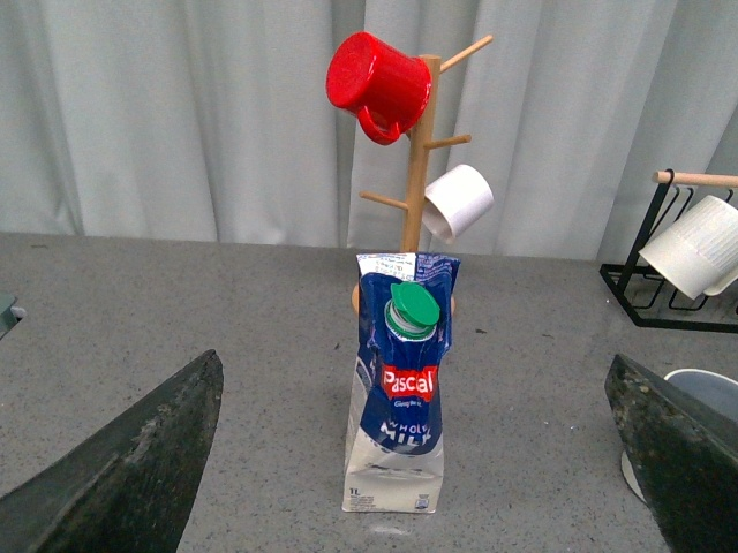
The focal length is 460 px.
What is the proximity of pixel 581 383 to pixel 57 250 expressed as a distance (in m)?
0.71

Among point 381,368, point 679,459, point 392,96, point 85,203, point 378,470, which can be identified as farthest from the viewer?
point 85,203

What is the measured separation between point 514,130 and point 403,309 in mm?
443

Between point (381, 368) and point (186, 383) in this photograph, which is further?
point (381, 368)

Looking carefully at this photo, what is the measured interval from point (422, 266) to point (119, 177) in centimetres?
54.1

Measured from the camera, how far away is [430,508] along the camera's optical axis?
0.36 metres

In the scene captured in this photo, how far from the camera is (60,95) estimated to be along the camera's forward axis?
0.58m

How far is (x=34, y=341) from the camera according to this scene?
19.71 inches

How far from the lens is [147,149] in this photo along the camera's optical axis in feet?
2.03

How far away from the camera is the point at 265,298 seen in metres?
0.58

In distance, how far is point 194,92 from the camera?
1.946ft

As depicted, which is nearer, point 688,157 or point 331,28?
point 331,28

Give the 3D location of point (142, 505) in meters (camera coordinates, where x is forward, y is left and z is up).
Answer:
(0.071, 0.035, -0.034)

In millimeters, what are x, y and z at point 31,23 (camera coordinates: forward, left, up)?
(554, 408, 316)

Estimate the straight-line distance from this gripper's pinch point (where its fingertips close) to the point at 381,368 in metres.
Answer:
0.16

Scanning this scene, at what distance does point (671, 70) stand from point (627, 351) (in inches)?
14.24

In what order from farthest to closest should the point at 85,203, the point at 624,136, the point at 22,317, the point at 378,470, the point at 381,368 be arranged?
the point at 85,203
the point at 624,136
the point at 22,317
the point at 378,470
the point at 381,368

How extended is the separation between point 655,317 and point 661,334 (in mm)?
32

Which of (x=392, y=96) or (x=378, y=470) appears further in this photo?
(x=392, y=96)

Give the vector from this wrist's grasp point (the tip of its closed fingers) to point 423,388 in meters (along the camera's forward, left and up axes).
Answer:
(0.160, -0.021, -0.041)

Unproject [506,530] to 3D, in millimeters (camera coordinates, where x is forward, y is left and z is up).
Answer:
(356, -108, -192)

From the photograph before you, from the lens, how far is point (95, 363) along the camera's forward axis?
1.564 ft

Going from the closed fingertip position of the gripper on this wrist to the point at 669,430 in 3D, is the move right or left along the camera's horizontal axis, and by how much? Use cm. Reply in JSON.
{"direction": "right", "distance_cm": 4.3}

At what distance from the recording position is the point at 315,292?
60.3 centimetres

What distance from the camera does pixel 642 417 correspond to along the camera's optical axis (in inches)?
3.45

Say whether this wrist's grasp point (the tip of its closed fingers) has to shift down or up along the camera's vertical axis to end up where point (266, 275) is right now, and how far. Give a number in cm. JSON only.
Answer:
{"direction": "up", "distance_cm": 2.9}

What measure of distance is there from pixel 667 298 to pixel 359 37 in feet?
1.76
